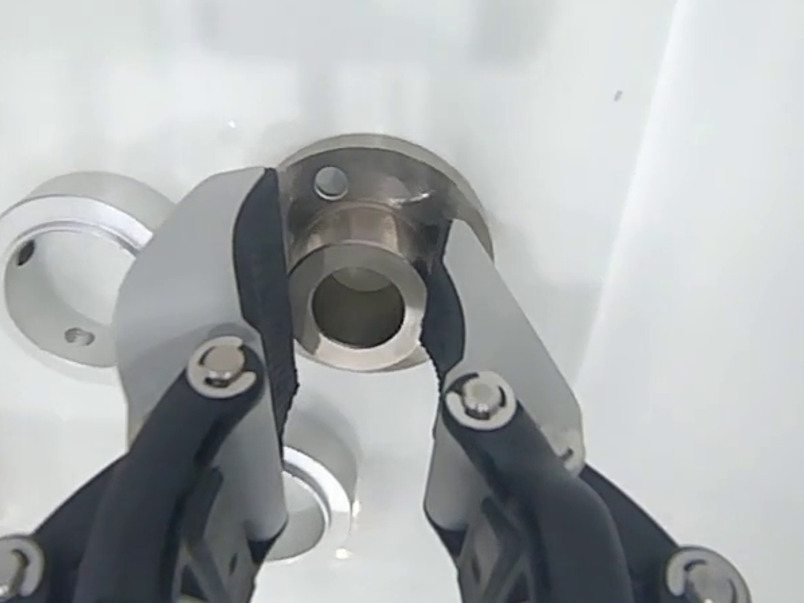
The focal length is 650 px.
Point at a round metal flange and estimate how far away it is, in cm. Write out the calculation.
Position in the image: (369, 209)
Opposite edges: (377, 135), (400, 368)
Span in the image = sqrt((400 - 377)^2 + (368 - 135)^2) = 234 px
Real span ≈ 4.8 cm
Depth = focal length * real span / span in the image = 650 * 4.8 / 234 = 13.3 cm
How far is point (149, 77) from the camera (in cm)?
13.3
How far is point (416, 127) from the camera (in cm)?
13.3
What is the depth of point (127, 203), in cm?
14.0
